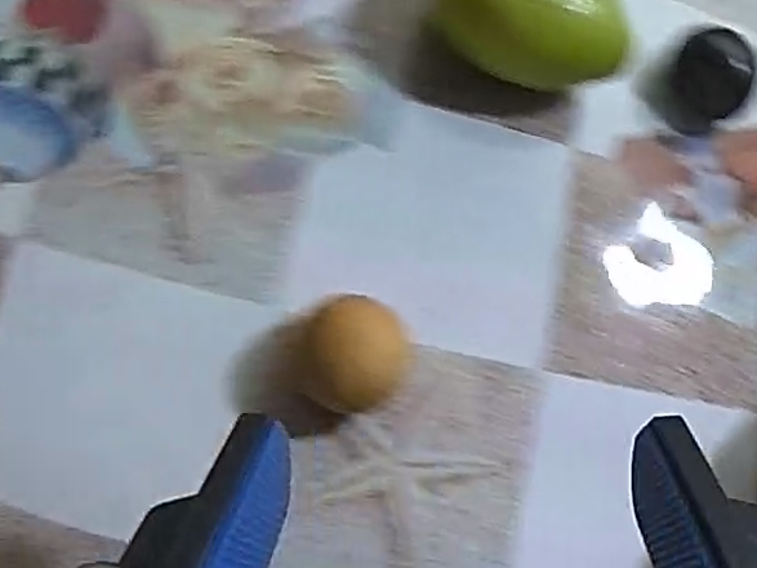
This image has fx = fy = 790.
Q: In an upside-down mirrored copy of this picture, flipped only top to bottom, which half holds the green fruit at pixel column 528, row 9: left or right?
A: Right
Q: If the camera pans steadily, which direction, right or left, makes the green fruit at pixel column 528, row 9 drop out of view soonest?
A: Left
